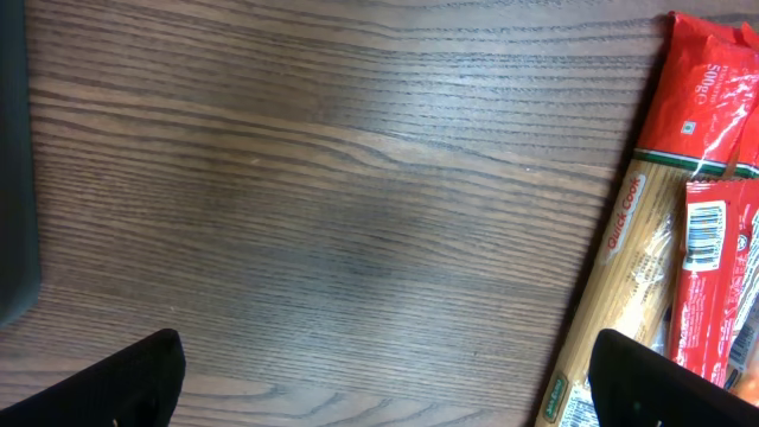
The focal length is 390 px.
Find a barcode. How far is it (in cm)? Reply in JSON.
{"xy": [705, 239], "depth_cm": 17.5}
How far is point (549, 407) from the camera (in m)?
0.23
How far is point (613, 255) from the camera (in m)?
0.20
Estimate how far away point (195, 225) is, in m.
0.21
